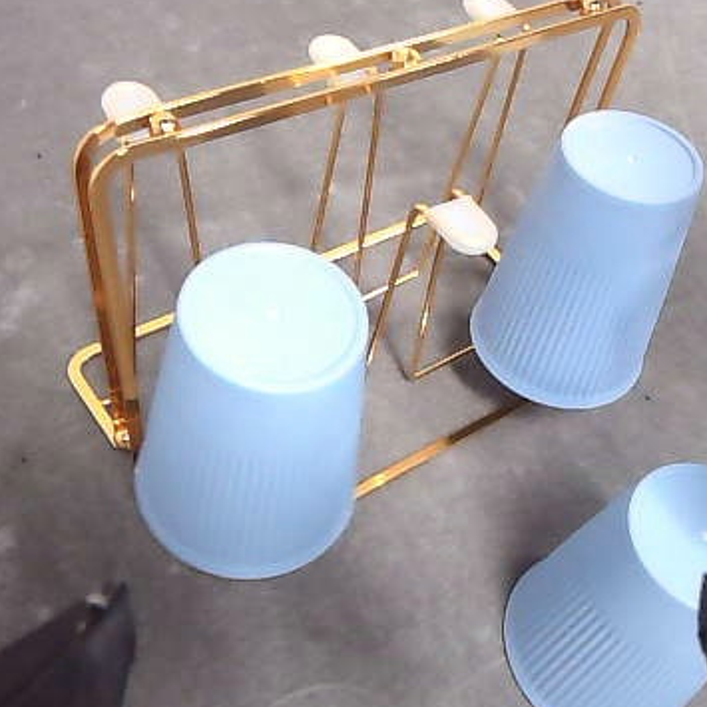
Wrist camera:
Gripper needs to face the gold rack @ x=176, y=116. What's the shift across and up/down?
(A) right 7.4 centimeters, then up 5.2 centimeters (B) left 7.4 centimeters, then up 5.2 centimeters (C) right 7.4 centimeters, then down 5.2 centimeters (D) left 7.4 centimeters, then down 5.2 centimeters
(B)

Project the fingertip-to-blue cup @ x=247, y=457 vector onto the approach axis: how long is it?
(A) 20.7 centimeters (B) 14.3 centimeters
(B)

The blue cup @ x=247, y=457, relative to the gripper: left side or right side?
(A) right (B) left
(B)

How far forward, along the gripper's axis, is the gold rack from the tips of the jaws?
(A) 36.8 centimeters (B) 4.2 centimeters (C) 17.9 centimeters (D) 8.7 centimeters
(C)

